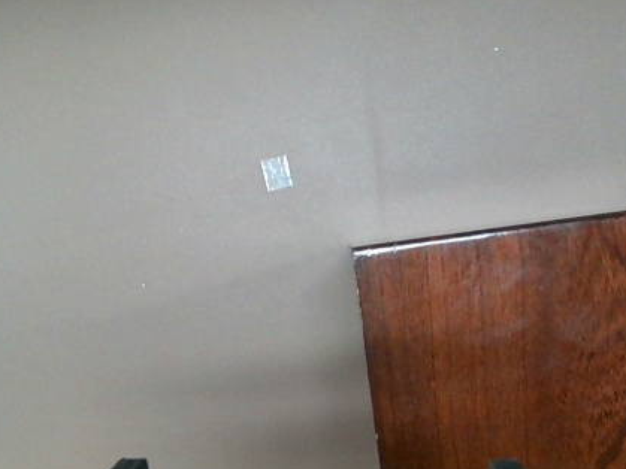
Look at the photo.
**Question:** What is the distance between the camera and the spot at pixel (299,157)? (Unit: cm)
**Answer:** 54.9 centimetres

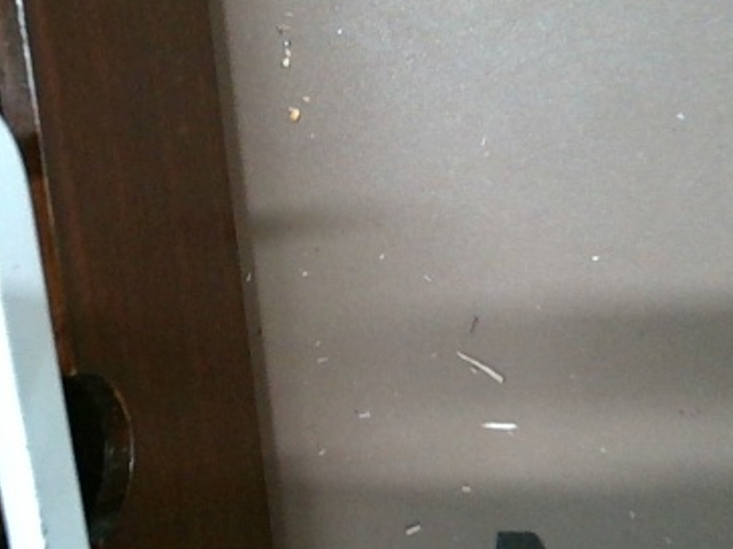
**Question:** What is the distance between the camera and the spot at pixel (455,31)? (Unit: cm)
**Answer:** 24.7 centimetres

